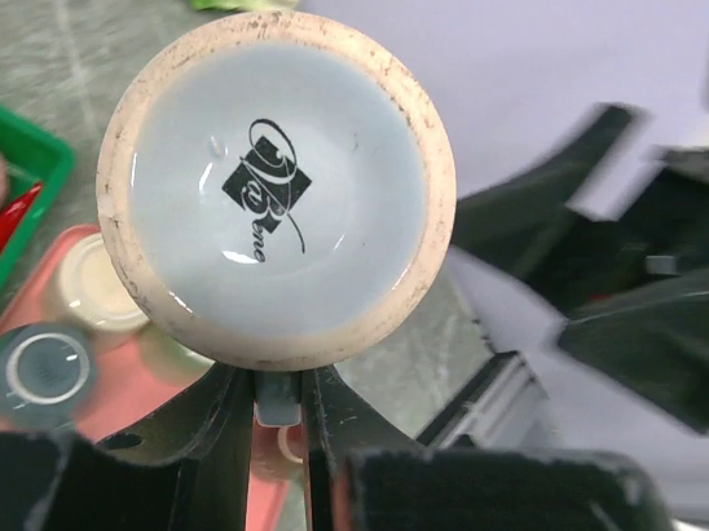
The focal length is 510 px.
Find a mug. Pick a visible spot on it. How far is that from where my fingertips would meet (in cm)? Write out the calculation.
Where the fingertips would meet: pixel (280, 347), depth ≈ 14.9 cm
Mug: pixel (274, 177), depth ≈ 9.2 cm
Forward = object depth - fingertip depth = 9.2 - 14.9 = -5.7 cm
Right of the fingertips ≈ 0.1 cm
Down from the fingertips ≈ -3.8 cm
Distance = √(forward² + right² + down²) = √((-5.7)² + 0.1² + (-3.8)²) = 6.9 cm
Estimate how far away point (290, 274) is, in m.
0.096
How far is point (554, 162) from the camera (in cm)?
24.7
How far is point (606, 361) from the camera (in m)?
0.169
